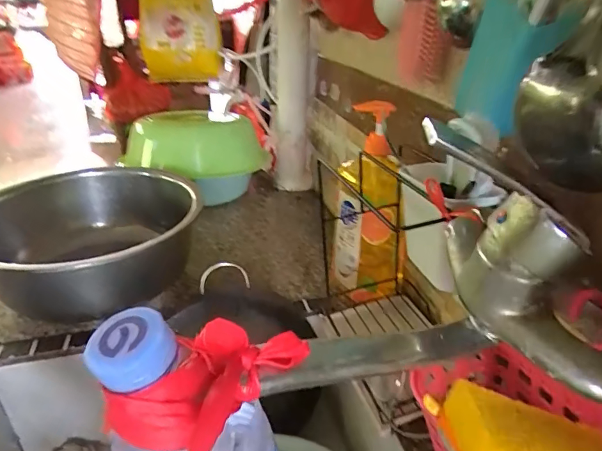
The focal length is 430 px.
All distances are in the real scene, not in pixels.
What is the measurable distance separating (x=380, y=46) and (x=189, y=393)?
66.2cm

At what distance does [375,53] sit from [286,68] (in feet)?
1.056

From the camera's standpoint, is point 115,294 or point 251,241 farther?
point 251,241

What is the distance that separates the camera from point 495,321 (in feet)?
0.841

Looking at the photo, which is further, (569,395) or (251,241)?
(251,241)

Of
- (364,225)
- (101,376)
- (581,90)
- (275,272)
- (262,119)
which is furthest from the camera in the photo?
(262,119)

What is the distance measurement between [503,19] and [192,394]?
346 mm

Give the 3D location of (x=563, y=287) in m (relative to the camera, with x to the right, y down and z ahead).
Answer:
(0.219, 0.052, 0.353)

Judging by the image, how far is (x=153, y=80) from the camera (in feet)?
4.126

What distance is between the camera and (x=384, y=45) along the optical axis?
684 mm

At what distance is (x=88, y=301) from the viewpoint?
1.999ft

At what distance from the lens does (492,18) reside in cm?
32.9

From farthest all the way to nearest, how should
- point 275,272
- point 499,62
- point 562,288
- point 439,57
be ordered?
point 275,272, point 439,57, point 499,62, point 562,288

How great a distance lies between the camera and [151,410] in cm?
17.3

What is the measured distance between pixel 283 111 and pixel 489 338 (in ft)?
3.163

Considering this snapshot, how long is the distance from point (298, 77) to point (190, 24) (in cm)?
39.6

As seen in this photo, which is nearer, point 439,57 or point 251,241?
point 439,57

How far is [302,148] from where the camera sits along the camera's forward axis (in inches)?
43.41

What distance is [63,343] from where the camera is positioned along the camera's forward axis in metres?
0.608

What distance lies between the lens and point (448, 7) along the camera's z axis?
1.372 ft

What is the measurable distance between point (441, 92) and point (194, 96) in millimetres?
942

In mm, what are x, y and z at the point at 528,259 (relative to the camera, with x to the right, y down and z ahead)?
(127, 19, 237)

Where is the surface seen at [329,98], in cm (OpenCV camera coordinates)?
(6.2, -27.4, 92.9)
